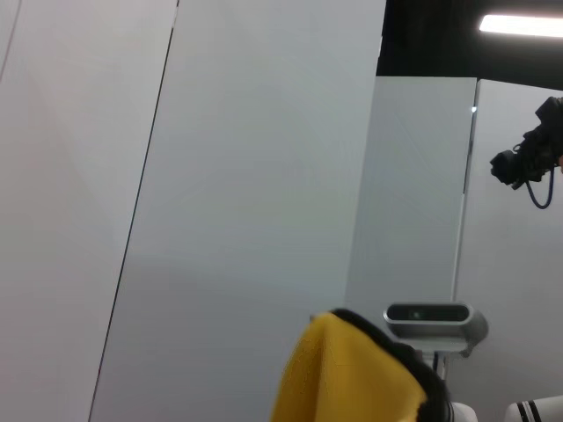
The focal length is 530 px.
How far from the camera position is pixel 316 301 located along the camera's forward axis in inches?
35.86

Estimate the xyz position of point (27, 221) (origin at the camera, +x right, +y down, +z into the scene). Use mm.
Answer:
(-302, 9, 659)

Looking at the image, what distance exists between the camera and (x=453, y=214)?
133.1 cm

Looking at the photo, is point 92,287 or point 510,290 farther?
point 510,290

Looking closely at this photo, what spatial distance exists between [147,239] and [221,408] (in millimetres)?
304

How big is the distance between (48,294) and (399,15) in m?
2.913

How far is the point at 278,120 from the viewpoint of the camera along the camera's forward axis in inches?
36.60

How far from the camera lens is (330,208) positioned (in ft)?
3.034

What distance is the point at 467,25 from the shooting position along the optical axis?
123.22 inches

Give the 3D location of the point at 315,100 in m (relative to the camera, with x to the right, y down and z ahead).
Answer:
(0.069, -0.197, 0.935)

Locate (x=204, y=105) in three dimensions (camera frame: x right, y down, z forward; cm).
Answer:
(-12.3, -18.8, 92.5)

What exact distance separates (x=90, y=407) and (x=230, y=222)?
1.230 feet

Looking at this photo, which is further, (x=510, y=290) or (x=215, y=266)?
(x=510, y=290)

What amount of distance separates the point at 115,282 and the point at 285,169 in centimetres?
34.0

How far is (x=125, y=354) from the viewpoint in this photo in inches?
34.67

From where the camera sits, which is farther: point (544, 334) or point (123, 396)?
point (544, 334)

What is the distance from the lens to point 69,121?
2.311ft

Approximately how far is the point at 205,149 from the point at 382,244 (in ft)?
1.957

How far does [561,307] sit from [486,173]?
1.167ft

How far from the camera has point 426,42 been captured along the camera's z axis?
313.8 cm

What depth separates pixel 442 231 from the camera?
132.4 centimetres
